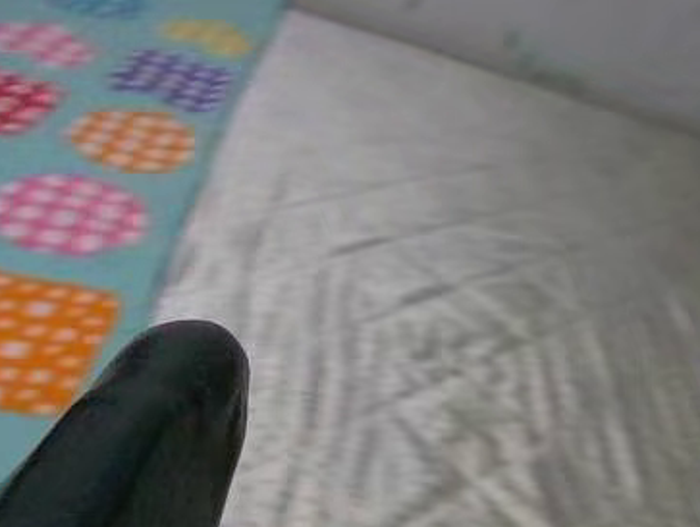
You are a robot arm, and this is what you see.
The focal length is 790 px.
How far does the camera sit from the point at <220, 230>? around 76.7 centimeters
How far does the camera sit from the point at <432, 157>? around 103.0 centimeters
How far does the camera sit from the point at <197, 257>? around 72.3 centimeters
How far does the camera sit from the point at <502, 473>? around 58.6 centimeters
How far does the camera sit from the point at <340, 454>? around 56.7 centimeters
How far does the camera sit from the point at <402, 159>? around 99.9 centimeters
